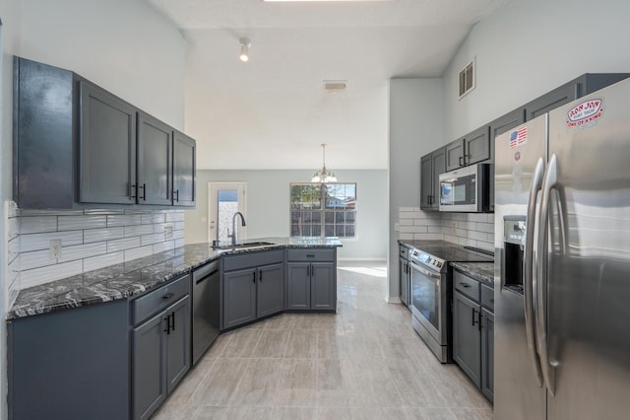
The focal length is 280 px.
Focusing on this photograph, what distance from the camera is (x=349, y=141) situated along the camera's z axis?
590 centimetres

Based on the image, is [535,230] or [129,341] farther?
[129,341]

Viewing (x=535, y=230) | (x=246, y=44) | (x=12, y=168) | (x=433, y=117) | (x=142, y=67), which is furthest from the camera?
(x=433, y=117)

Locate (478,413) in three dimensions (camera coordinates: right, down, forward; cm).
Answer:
(106, 132, 180)

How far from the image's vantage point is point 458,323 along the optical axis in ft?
7.32

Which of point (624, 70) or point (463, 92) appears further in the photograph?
point (463, 92)

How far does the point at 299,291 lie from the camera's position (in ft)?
11.4

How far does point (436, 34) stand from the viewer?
304cm

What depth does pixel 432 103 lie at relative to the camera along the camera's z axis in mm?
3930

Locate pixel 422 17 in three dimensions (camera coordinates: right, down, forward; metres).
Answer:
(1.03, -1.85, 2.66)

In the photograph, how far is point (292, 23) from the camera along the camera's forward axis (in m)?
2.75

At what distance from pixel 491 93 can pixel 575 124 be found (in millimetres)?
2191

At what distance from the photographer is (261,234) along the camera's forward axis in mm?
7703

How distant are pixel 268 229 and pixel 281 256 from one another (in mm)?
4371

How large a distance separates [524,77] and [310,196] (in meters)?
5.76

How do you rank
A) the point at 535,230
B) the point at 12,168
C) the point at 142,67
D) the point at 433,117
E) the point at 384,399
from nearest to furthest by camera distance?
the point at 535,230 → the point at 12,168 → the point at 384,399 → the point at 142,67 → the point at 433,117

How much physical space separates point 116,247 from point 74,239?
0.38 m

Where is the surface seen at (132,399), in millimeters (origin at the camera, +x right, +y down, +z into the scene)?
(-981, 1018, 1491)

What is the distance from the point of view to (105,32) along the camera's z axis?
80.1 inches

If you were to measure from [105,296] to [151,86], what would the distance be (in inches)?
78.3

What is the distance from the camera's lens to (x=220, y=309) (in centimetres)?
285

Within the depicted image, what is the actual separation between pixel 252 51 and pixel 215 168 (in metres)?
4.74

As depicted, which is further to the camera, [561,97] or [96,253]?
[96,253]
